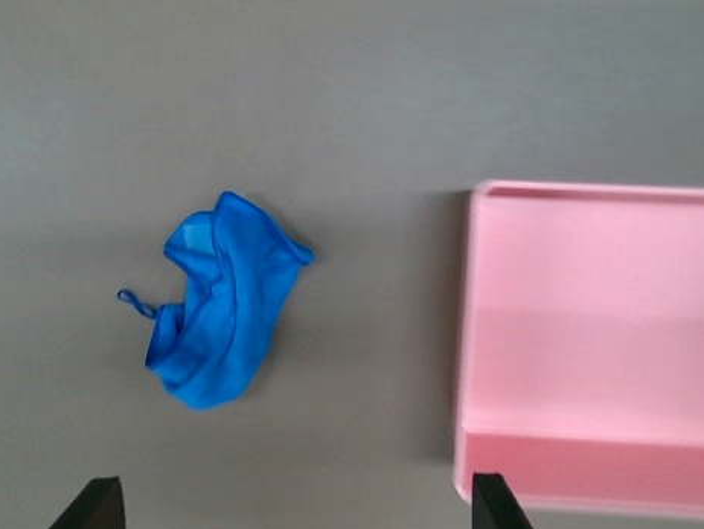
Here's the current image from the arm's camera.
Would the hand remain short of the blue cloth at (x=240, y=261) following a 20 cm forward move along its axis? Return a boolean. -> True
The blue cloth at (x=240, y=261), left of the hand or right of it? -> Left
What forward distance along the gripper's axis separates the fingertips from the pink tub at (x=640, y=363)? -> Approx. 0.339 m
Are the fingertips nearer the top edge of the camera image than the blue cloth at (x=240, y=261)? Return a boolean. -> False
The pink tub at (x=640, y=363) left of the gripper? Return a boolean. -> False
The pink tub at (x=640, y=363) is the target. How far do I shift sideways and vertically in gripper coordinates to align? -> Right: 0.278 m, then down: 0.061 m
